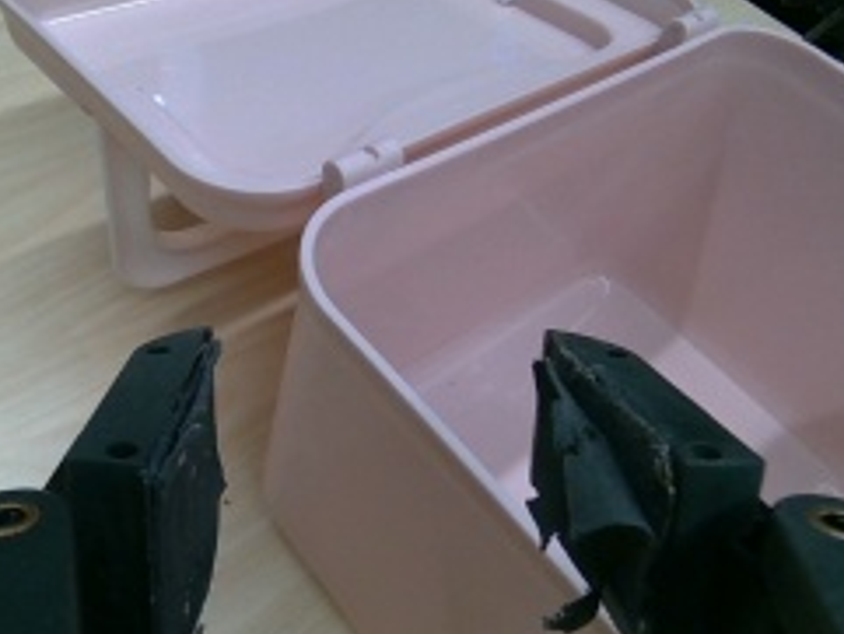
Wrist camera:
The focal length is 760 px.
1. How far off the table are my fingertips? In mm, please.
155 mm.
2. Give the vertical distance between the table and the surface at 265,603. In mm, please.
0 mm.
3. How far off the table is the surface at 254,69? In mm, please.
87 mm.
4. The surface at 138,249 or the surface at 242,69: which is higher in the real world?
The surface at 242,69.
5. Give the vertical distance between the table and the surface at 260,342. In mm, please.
0 mm.
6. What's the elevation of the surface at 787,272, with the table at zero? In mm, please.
60 mm.
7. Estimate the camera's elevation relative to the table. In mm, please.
249 mm.
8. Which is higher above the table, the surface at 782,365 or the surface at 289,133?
The surface at 289,133.
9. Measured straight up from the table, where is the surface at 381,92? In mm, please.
89 mm.
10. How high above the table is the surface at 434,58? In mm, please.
88 mm.
